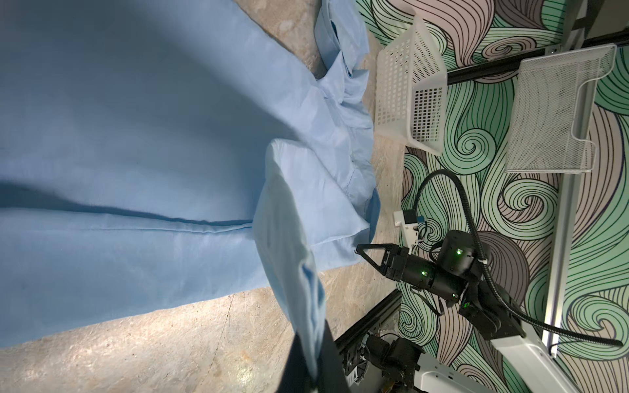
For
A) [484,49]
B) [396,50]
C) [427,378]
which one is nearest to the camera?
[427,378]

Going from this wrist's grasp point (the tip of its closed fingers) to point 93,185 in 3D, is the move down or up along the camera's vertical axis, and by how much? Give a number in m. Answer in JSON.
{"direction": "up", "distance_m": 0.065}

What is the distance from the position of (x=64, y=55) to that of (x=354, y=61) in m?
0.450

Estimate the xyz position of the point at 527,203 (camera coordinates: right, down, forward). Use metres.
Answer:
(0.642, 0.005, 0.648)

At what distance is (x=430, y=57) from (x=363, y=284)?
643 millimetres

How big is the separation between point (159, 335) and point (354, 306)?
1.503 feet

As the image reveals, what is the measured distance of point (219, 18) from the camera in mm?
268

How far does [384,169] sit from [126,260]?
0.627 metres

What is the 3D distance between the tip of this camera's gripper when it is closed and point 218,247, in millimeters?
209

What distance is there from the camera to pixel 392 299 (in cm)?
81.1

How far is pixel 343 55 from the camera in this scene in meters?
0.427

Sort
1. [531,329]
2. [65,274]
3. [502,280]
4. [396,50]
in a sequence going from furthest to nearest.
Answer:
1. [502,280]
2. [396,50]
3. [531,329]
4. [65,274]

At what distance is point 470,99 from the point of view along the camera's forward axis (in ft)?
2.386

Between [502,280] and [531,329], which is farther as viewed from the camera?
[502,280]

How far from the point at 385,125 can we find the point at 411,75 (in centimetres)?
11.5

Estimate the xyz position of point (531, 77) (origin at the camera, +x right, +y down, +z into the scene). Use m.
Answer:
(0.580, -0.304, 0.577)

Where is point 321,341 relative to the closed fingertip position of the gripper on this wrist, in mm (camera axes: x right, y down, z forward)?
(5, -5, -16)

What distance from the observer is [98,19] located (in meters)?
0.191

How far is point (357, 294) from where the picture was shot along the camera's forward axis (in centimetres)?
59.5

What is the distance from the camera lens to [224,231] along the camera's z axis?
277mm

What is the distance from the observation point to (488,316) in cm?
36.1

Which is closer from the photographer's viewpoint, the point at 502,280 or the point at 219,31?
the point at 219,31

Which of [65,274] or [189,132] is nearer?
[65,274]

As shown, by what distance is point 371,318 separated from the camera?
680 millimetres

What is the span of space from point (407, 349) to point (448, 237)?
31.4cm

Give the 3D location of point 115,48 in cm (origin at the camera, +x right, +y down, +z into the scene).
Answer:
(-17.6, -13.1, 20.0)

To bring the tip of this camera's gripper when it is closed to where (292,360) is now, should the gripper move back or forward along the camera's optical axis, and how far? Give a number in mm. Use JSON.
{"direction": "back", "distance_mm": 24}
